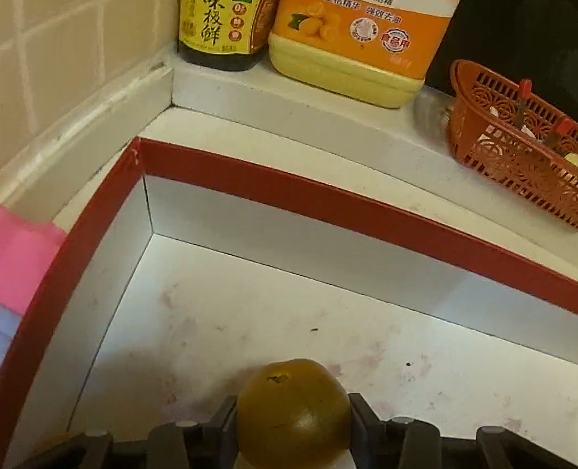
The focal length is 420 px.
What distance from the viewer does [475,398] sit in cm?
18.8

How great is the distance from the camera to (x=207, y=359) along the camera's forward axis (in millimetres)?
178

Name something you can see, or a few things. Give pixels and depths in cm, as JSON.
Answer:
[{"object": "round yellow-green citrus fruit", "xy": [293, 418], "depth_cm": 11.7}]

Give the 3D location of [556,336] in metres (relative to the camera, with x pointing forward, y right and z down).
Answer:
(0.193, 0.152, 0.051)

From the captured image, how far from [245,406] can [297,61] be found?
31.3 centimetres

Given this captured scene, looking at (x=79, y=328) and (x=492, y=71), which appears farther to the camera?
(x=492, y=71)

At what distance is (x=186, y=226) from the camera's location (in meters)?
0.200

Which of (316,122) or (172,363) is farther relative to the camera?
(316,122)

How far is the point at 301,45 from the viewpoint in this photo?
338mm

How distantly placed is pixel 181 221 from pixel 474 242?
5.36 inches

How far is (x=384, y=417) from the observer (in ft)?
0.576

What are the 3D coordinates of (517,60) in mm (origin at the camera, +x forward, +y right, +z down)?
(352, 230, -190)

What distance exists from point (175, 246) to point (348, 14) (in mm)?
239

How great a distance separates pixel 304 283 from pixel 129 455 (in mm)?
138

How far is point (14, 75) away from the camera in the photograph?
0.191 meters

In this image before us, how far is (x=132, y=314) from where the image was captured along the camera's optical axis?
18.3 cm

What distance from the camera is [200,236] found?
0.669 feet

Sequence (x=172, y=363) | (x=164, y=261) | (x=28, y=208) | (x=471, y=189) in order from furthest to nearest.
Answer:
(x=471, y=189) → (x=28, y=208) → (x=164, y=261) → (x=172, y=363)
